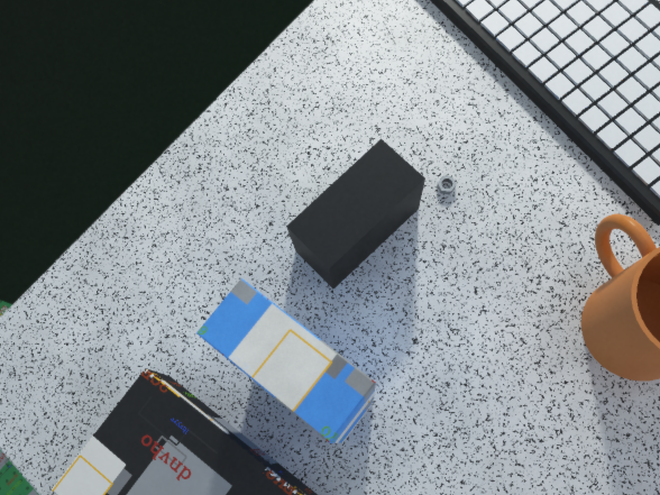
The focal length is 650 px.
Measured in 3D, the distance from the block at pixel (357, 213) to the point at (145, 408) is 20.1 centimetres.
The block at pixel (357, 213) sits 46.9 centimetres from the camera.
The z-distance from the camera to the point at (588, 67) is 54.3 centimetres.
